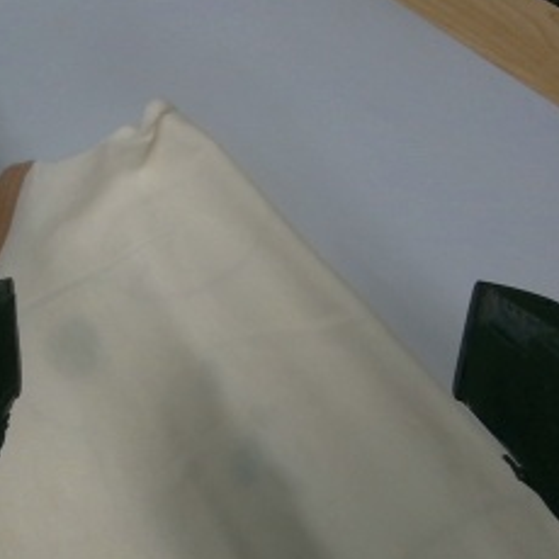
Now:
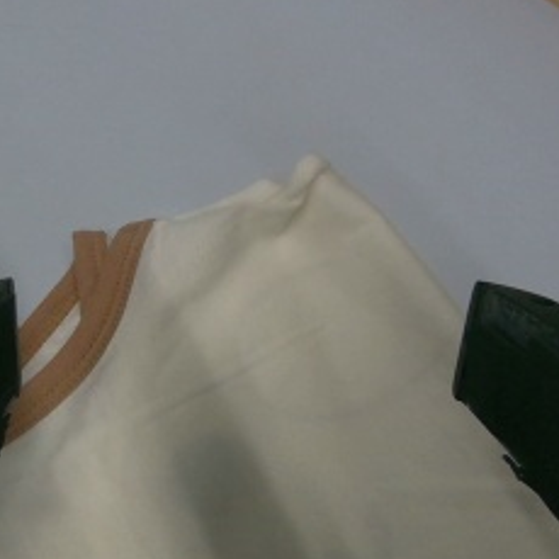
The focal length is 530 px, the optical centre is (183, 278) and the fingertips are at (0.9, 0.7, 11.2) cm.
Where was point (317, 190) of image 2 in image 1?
[164, 127]
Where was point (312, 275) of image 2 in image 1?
[162, 192]
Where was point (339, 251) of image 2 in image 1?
[183, 172]
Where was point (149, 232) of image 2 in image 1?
[28, 170]
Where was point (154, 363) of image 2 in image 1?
[35, 267]
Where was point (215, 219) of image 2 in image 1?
[82, 157]
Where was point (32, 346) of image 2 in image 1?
out of view
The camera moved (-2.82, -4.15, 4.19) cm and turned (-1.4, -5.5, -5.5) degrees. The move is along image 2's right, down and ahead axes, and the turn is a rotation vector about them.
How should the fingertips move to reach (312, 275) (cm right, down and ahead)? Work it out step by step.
Same point in image 1: (162, 192)
Lens distortion: small
With the camera's turn undone = (162, 192) rotated by (1.4, 5.5, 5.5) degrees = (222, 179)
Shift in y = 179 − 275 = -96 px
Pixels from centre = 179 − 278 = -99 px
Depth = (focal length × move down − pixels from centre × move ahead) / shift = (530 × (-4.15) − (-99) × 4.19) / (-96) = (-2199.5 − (-414.81)) / (-96) = -1784.69 / (-96) = 18.6 cm
Right of the camera = (x − centre x) × depth / focal length = (312 − 183) × 18.6 / 530 = 4.5 cm
Down from the camera = (y − centre y) × depth / focal length = (275 − 278) × 18.6 / 530 = -0.1 cm
From the fingertips = (right, down, depth) − fingertips = (4.5, -0.1, 18.6) − (0.9, 0.7, 11.2) = (3.6, -0.8, 7.4) cm
Would closing now pinch that exact spot? no
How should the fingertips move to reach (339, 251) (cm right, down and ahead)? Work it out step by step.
Same point in image 1: (183, 172)
Lens distortion: small
With the camera's turn undone = (183, 172) rotated by (1.4, 5.5, 5.5) degrees = (245, 161)
Shift in x = 245 − 339 = -94 px
Pixels from centre = 245 − 183 = 62 px
Depth = (focal length × move right − pixels from centre × move ahead) / shift = (530 × (-2.82) − 62 × 4.19) / (-94) = (-1494.6 − 259.78) / (-94) = -1754.38 / (-94) = 18.7 cm
Right of the camera = (x − centre x) × depth / focal length = (339 − 183) × 18.7 / 530 = 5.5 cm
Down from the camera = (y − centre y) × depth / focal length = (251 − 278) × 18.7 / 530 = -1.0 cm
From the fingertips = (right, down, depth) − fingertips = (5.5, -1.0, 18.7) − (0.9, 0.7, 11.2) = (4.6, -1.7, 7.5) cm
Would closing now pinch that exact spot? no
